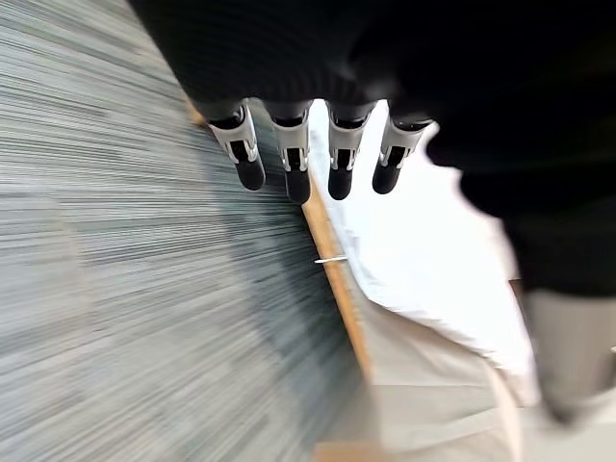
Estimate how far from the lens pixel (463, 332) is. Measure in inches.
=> Somewhere near 23.3 inches.
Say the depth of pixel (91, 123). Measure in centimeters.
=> The depth is 57.3 centimeters.
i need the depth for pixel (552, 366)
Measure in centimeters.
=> The camera is 22.0 centimeters from pixel (552, 366).
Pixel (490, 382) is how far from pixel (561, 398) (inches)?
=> Best guess: 17.5 inches.
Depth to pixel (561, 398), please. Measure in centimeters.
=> 24.2 centimeters, roughly.
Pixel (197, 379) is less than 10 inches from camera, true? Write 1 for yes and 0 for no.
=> 0
